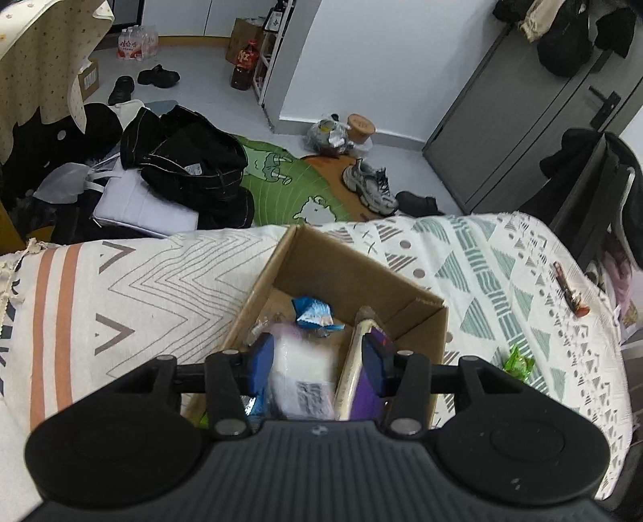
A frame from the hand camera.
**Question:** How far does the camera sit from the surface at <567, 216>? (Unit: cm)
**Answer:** Approximately 63.9 centimetres.

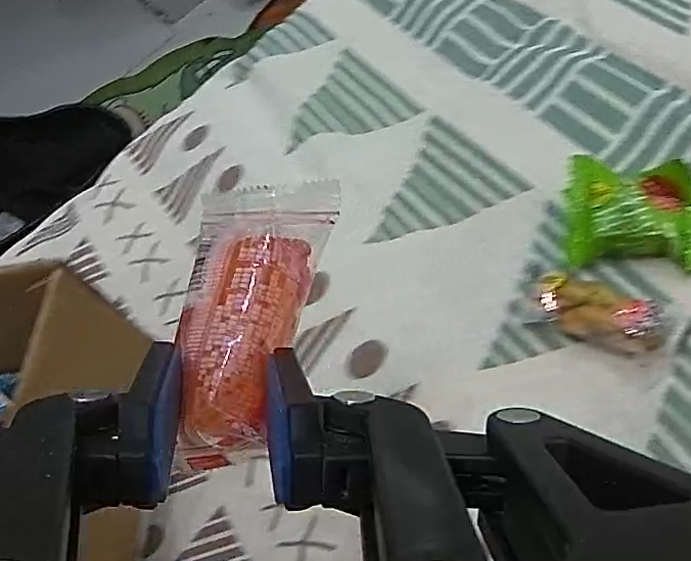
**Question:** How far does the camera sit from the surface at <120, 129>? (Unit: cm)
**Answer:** Approximately 108.3 centimetres.

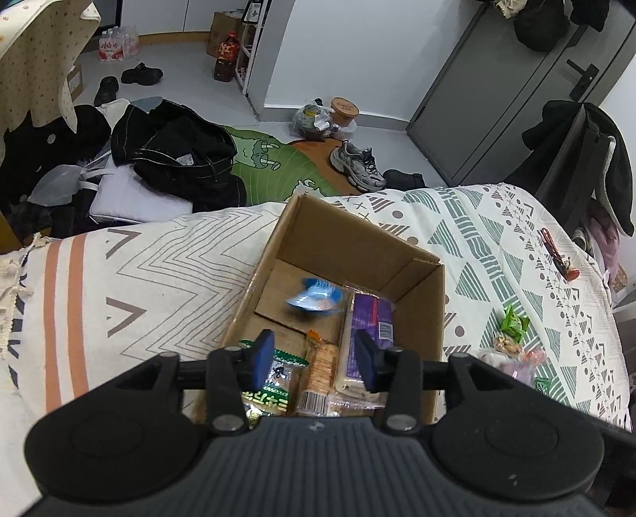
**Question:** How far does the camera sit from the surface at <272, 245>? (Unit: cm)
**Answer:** Approximately 21.4 centimetres.

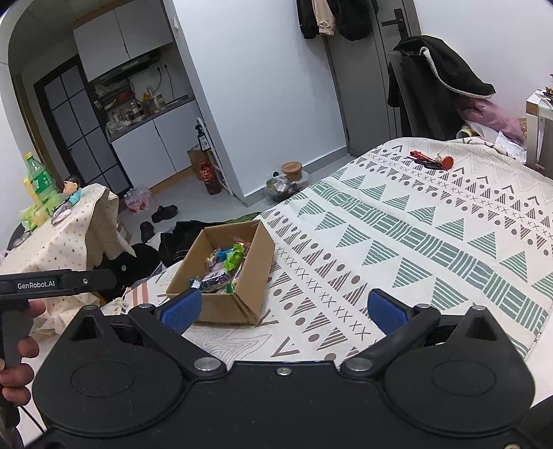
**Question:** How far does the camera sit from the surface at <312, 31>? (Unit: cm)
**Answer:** Approximately 125.1 centimetres.

